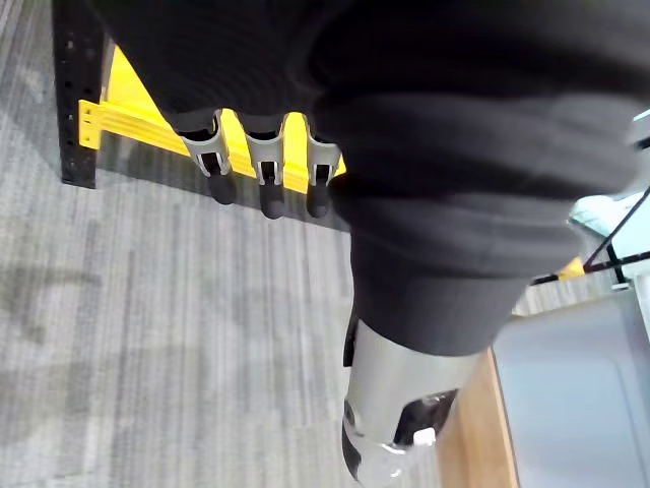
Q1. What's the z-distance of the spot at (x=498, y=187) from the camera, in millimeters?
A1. 52 millimeters

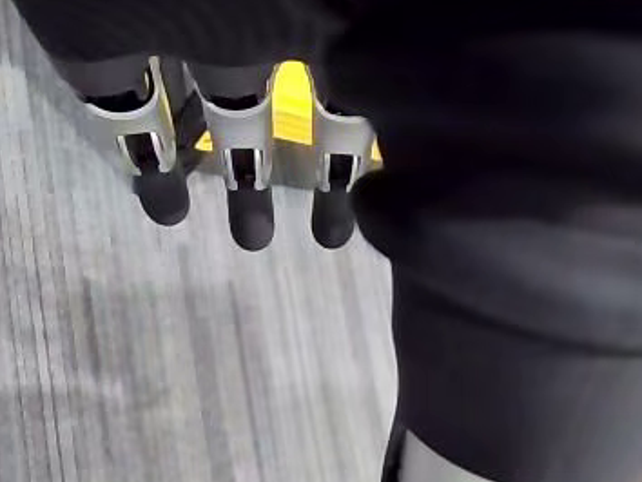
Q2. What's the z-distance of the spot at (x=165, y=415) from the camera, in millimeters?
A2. 605 millimeters

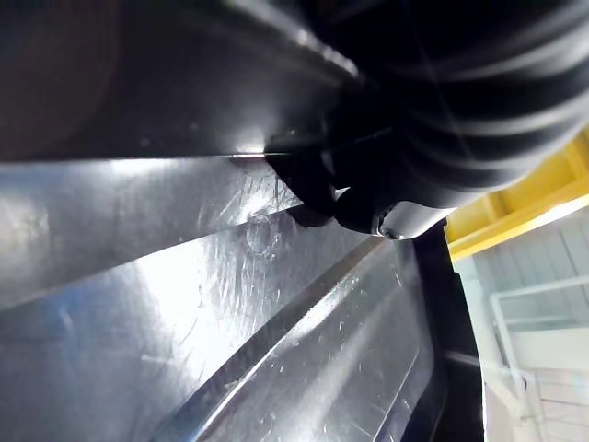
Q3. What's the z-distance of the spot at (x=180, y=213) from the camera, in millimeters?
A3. 80 millimeters

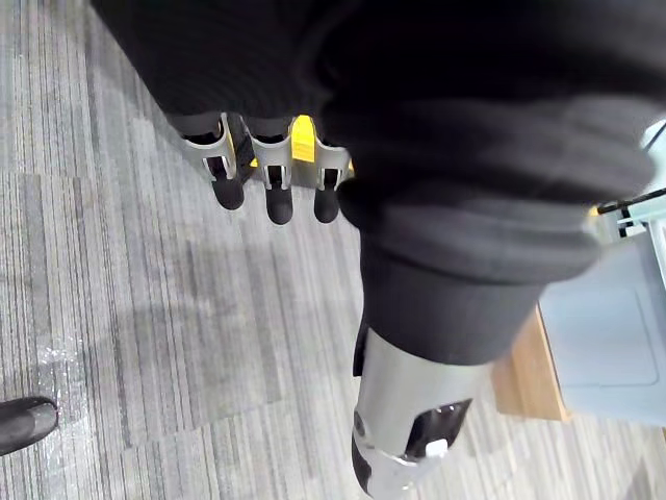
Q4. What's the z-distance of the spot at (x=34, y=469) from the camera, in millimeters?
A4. 429 millimeters

